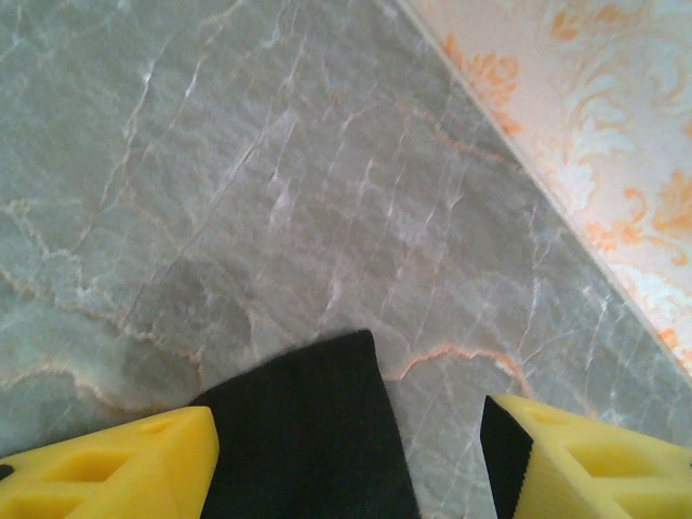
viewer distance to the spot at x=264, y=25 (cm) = 11.2
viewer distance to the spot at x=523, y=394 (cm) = 12.7
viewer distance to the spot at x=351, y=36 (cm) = 12.0
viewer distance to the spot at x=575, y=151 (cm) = 13.5
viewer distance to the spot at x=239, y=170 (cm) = 10.5
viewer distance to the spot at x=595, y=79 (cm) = 12.1
